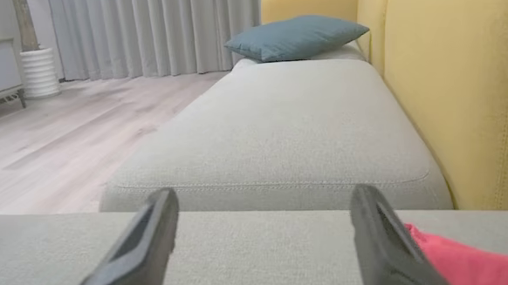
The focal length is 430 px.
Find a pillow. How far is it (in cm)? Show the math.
Position in the image: (294, 38)
Endpoints: (234, 52), (360, 25)
Size in the image = √((360 − 234)² + (52 − 25)²) = 129 px
Physical size ≈ 53.4 cm
Depth = focal length × physical size ÷ size in the image = 430 × 53.4 ÷ 129 = 178.0 cm
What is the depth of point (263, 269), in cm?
35.5
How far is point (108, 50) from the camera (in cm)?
396.0
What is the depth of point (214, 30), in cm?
378.1
